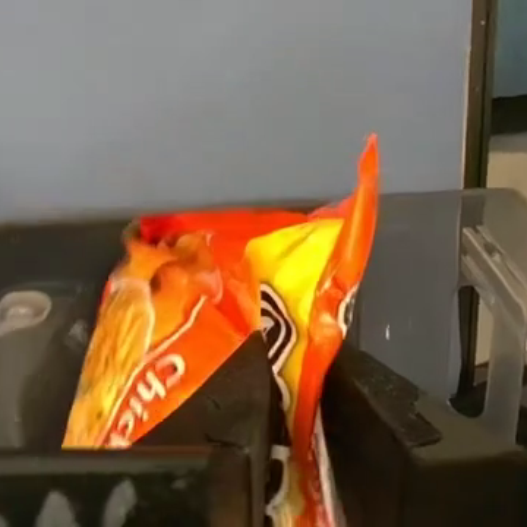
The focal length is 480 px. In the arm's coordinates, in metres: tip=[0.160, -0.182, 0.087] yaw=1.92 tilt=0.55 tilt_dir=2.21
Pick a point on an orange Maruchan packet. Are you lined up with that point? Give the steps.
Orange Maruchan packet: at (302, 249)
Spot straight below the gripper: (164, 278)
Error right in the image ≈ -0.004 m
Error up in the image ≈ 0.025 m
Image right, in the arm's axes = (cos(yaw), sin(yaw)) = (cos(1.92), sin(1.92)) = (-0.342, 0.940)
Image up, in the arm's axes = (-sin(yaw), cos(yaw)) = (-0.940, -0.342)
Move = error right × image right + error up × image up = -0.004 × (-0.342, 0.940) + 0.025 × (-0.940, -0.342) = (-0.022, -0.012) m
Target = tip + move = (0.160, -0.182) + (-0.022, -0.012) = (0.138, -0.194) m
Length of the move = √((-0.022)² + (-0.012)²) = 0.025 m
Lined up (within 0.02 m)? 0.025 ≥ 0.02, so no
